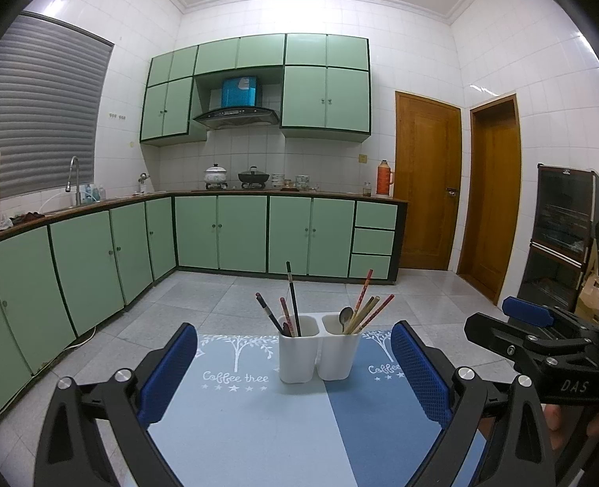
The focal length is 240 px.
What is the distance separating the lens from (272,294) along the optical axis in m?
1.897

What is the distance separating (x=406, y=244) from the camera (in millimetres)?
2587

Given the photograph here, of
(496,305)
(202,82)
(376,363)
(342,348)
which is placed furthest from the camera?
(202,82)

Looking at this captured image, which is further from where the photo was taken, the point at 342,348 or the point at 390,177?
the point at 390,177

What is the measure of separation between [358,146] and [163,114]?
6.798ft

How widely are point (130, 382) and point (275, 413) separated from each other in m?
0.365

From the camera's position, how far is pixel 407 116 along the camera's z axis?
222.0cm

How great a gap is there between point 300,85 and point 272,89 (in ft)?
1.905

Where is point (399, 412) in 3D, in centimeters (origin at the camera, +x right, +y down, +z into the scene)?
(18.4, 30.1, 33.0)

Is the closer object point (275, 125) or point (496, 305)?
point (496, 305)

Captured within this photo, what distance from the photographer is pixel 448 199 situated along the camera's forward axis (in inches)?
95.50

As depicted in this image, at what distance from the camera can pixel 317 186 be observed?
247.5 cm

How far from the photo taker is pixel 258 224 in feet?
6.798

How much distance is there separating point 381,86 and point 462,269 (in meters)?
2.336

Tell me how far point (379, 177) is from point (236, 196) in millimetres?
1290

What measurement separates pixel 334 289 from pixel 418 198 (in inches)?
56.93

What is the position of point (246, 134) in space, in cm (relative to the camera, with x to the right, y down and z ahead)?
(-56.6, -118.5, 237.9)

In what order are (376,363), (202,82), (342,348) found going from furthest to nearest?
(202,82) > (376,363) > (342,348)

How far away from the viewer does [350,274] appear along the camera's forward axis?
2.135 meters

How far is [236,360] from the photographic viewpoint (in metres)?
0.460

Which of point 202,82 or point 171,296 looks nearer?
point 171,296

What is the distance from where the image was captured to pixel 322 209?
200.1 cm

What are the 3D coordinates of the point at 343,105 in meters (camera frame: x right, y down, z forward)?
(0.387, -1.210, 1.852)
